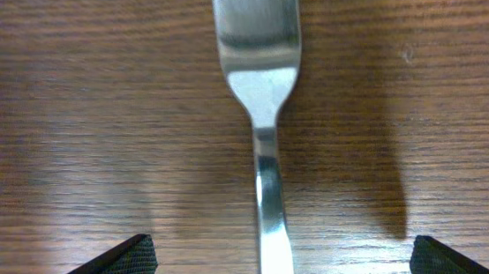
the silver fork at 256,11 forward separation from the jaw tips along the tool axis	0.021 m
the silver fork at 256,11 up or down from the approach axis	up
